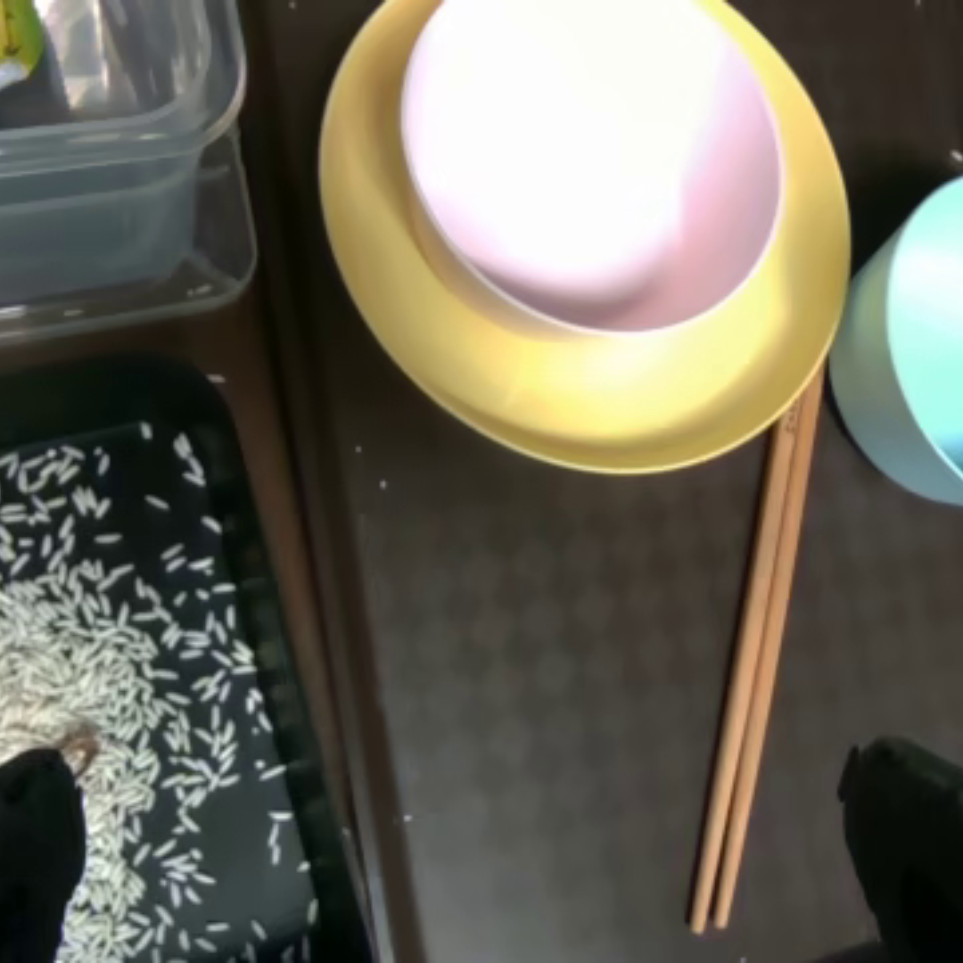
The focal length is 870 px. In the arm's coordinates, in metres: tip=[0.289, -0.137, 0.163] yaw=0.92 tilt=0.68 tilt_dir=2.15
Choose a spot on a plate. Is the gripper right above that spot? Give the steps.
Plate: pixel (624, 405)
Spot straight below the gripper: (298, 695)
Offset right in the picture ≈ 0.105 m
Offset up in the picture ≈ 0.095 m
Picture right, in the arm's axes = (cos(yaw), sin(yaw)) = (cos(0.92), sin(0.92)) = (0.606, 0.796)
Picture up, in the arm's axes = (-sin(yaw), cos(yaw)) = (-0.796, 0.606)
Move = offset right × picture right + offset up × picture up = 0.105 × (0.606, 0.796) + 0.095 × (-0.796, 0.606) = (-0.012, 0.141) m
New position = tip + move = (0.289, -0.137) + (-0.012, 0.141) = (0.277, 0.004) m
Length of the move = √((-0.012)² + 0.141²) = 0.142 m
Lined up (within 0.02 m)? 0.142 ≥ 0.02, so no
